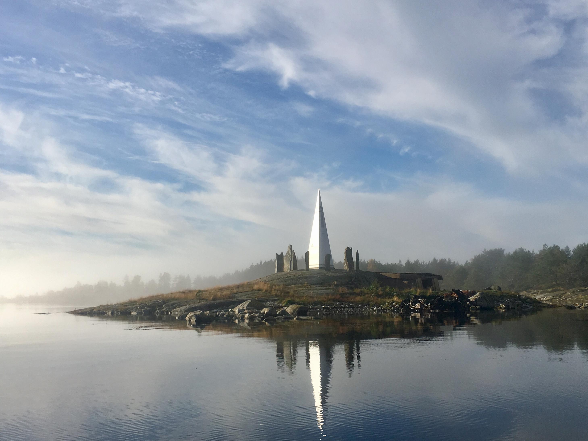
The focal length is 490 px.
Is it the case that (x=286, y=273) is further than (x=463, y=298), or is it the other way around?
(x=286, y=273)

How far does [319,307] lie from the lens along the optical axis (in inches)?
1693

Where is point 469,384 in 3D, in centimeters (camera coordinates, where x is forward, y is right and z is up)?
(1215, 450, -421)

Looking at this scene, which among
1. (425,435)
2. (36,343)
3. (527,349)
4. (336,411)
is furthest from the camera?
(36,343)

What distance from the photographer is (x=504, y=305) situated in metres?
50.4

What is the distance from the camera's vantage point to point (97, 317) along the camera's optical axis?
51568 millimetres

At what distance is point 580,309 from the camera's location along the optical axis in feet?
154

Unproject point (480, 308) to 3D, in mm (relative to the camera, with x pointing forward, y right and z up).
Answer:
(48734, 19047, -9045)

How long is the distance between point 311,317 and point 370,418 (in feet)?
92.4

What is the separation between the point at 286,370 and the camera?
14.6 meters

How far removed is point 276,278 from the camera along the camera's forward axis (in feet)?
186

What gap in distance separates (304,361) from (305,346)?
3669 millimetres

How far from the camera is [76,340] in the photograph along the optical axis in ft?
88.4

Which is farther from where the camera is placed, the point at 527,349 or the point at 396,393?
the point at 527,349

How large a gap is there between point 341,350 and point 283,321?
16179 mm

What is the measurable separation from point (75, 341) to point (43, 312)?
4906 cm

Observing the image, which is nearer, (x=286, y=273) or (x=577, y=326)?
(x=577, y=326)

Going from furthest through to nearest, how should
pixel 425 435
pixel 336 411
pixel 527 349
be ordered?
pixel 527 349 → pixel 336 411 → pixel 425 435

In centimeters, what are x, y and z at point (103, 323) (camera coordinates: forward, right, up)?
(4054, -1539, -847)

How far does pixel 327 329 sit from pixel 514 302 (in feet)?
112

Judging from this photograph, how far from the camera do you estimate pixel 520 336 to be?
2271 centimetres

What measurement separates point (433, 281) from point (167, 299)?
110ft

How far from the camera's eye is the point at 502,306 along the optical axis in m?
47.2
